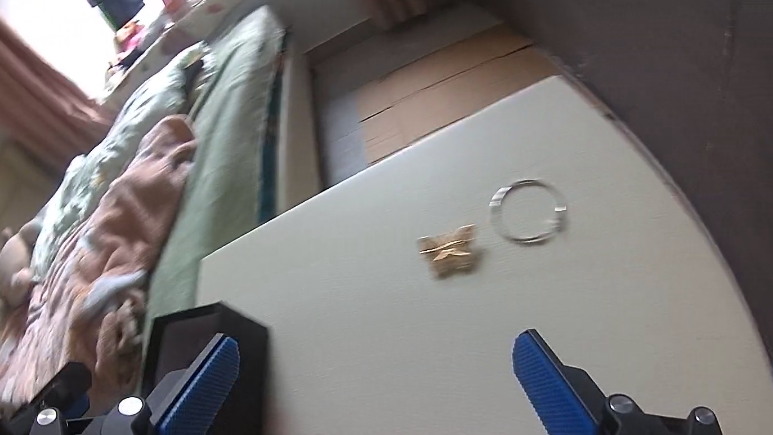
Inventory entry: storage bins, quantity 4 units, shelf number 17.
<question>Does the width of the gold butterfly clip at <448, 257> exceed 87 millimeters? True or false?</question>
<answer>False.</answer>
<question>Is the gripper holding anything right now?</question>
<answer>No, the gripper's fingers are open with nothing between them.</answer>
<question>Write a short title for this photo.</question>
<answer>Small items on a white tabletop</answer>
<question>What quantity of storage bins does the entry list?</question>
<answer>4 units</answer>
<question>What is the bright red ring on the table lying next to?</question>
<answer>The ring is silver, not bright red, and it lies next to a small gold butterfly-shaped item.</answer>
